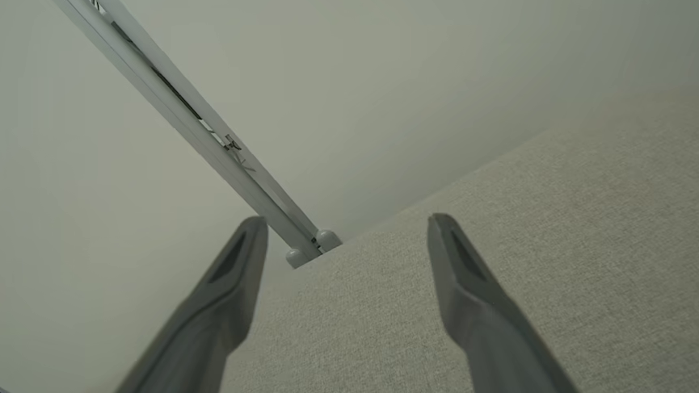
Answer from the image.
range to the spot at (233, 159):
28.3 inches
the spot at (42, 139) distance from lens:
26.4 inches
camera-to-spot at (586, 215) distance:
12.4 inches
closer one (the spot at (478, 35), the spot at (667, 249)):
the spot at (667, 249)
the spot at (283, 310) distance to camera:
17.7 inches
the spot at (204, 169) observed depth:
28.2 inches
